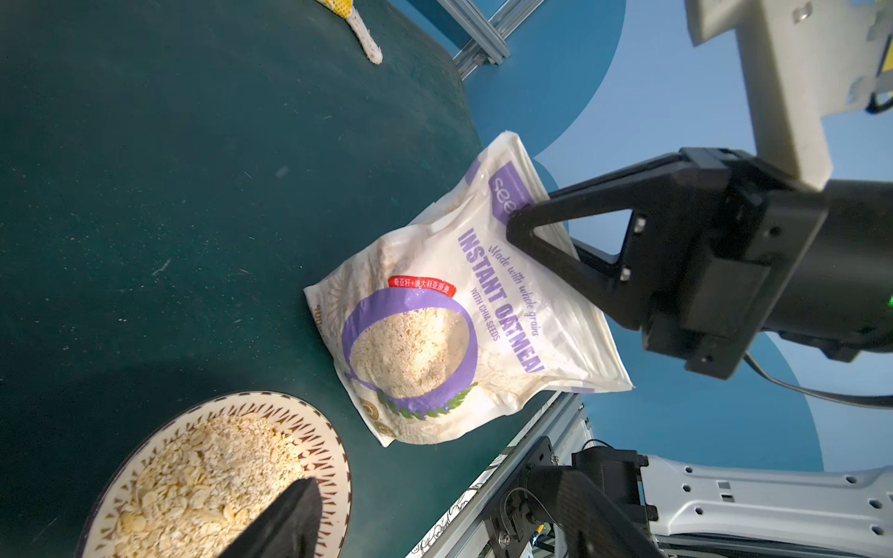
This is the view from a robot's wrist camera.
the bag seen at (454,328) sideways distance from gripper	right 0.3 in
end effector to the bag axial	3.8 in
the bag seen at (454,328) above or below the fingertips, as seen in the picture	above
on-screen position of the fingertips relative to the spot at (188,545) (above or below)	above
